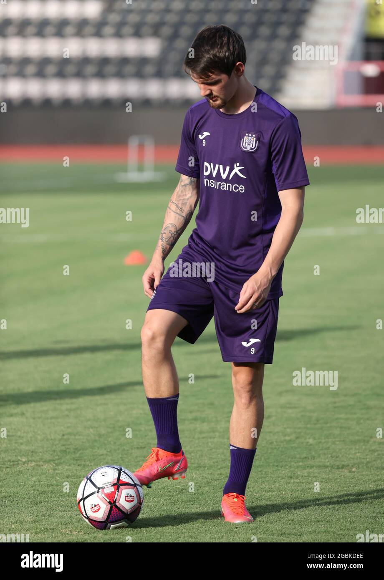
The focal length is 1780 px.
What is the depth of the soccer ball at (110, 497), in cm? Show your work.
Edges: (76, 497), (143, 497)
Physical size ~ 29.0 cm
Size in pixels = 143 - 76 = 67 px
Distance = focal length * physical size / size in pixels = 1780 * 29.0 / 67 = 770.4 cm
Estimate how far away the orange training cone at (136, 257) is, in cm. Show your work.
Edges: (124, 259), (146, 259)
Physical size ~ 30.3 cm
Size in pixels = 146 - 124 = 22 px
Distance = focal length * physical size / size in pixels = 1780 * 30.3 / 22 = 2451.5 cm
